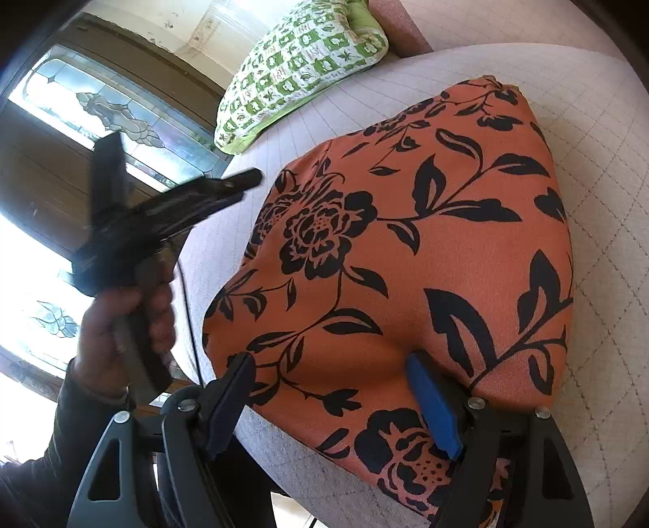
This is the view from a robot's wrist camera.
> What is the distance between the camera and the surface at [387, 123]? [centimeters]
Maybe 17.7 centimeters.
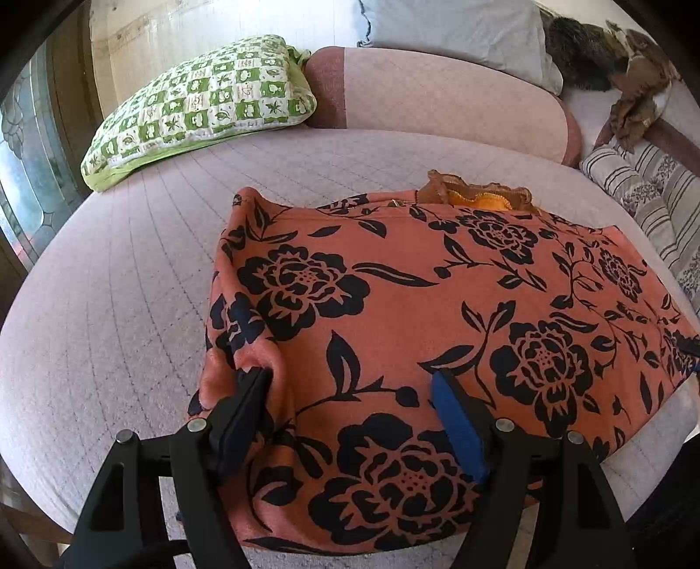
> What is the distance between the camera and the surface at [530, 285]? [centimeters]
Maybe 14.5 centimeters.
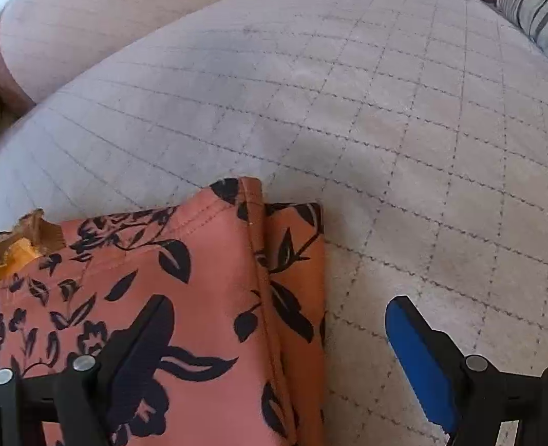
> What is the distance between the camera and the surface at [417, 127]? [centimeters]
Maybe 19.6 centimeters.
